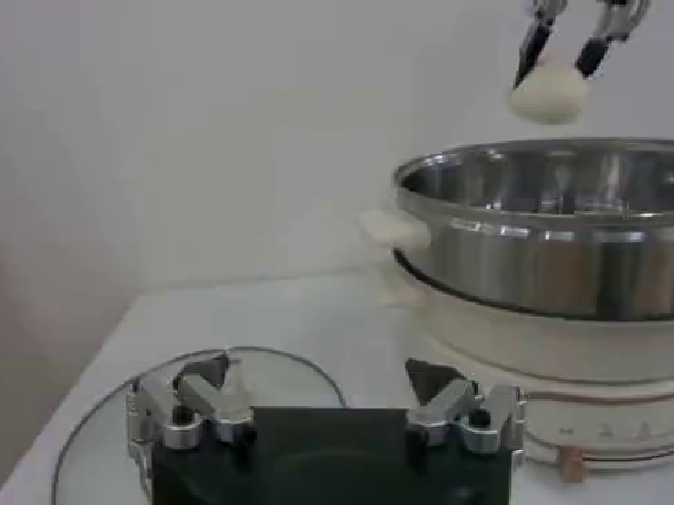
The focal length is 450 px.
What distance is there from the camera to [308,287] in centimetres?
72.9

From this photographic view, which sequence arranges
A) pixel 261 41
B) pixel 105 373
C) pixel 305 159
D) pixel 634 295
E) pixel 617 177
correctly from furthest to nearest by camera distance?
pixel 305 159
pixel 261 41
pixel 105 373
pixel 617 177
pixel 634 295

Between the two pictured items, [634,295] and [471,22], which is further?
[471,22]

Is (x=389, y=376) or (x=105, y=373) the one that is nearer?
(x=389, y=376)

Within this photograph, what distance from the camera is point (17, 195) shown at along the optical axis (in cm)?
69.7

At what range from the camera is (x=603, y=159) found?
1.663ft

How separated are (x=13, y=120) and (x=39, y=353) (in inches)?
17.23

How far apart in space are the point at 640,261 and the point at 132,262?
27.85 inches

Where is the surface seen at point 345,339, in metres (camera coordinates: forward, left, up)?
(0.585, -0.009, -0.112)

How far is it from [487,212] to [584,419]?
174mm

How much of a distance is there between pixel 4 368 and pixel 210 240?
1.681 feet

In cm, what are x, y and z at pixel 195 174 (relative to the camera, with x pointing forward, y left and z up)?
(70.0, 22.5, 12.3)

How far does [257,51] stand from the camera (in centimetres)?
63.7

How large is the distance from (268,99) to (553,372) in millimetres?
517

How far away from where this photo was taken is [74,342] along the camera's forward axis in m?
0.810

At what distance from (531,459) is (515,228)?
0.209 metres

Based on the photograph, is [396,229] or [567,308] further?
[396,229]

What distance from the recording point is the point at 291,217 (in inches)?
28.92

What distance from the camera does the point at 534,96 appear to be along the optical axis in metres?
0.440

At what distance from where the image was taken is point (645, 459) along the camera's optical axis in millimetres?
365

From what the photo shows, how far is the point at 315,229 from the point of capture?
0.745 m

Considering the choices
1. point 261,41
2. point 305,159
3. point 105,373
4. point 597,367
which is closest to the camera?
point 597,367

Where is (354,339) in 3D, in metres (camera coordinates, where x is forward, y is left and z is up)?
(0.583, -0.021, -0.111)
